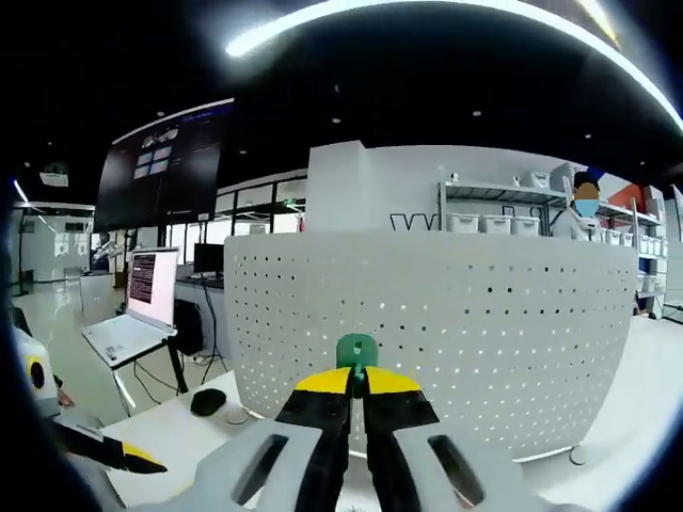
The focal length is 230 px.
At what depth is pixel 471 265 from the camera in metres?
0.232

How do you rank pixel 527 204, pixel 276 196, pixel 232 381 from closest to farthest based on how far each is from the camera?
pixel 232 381, pixel 527 204, pixel 276 196

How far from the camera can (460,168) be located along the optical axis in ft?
7.978

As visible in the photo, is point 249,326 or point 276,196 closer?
point 249,326

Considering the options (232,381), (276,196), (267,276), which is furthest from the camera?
(276,196)

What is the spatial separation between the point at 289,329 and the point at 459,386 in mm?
251

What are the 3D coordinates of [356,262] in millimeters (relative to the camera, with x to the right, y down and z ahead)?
(3, 2, 277)

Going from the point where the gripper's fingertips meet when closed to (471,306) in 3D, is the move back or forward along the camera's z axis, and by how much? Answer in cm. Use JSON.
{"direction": "forward", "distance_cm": 10.4}

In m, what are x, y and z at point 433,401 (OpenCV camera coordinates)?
(0.105, 0.186, 0.244)

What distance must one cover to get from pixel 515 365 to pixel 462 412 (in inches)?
3.77

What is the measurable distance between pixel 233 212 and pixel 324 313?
464.1cm

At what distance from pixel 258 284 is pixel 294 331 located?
0.308 feet

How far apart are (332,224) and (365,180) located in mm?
715

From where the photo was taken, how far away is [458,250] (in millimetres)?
236

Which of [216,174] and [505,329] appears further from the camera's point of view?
[216,174]

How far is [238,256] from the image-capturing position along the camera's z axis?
35.1 centimetres

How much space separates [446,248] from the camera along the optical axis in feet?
0.789

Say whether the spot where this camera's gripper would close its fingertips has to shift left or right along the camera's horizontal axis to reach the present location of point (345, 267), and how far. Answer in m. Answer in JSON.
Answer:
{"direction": "left", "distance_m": 0.023}

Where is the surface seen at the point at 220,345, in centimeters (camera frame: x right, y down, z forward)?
(-143.0, 89.3, 197.6)

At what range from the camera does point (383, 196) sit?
2.744 meters

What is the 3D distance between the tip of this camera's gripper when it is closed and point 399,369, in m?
0.163

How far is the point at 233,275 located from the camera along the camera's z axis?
0.357 m

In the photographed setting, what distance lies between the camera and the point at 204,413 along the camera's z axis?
314mm

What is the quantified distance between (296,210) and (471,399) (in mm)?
3744

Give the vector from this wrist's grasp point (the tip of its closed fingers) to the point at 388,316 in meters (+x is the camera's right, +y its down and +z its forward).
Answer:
(0.030, 0.011, 0.137)

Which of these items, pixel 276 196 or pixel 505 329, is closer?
pixel 505 329

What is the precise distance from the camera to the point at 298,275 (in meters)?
0.307
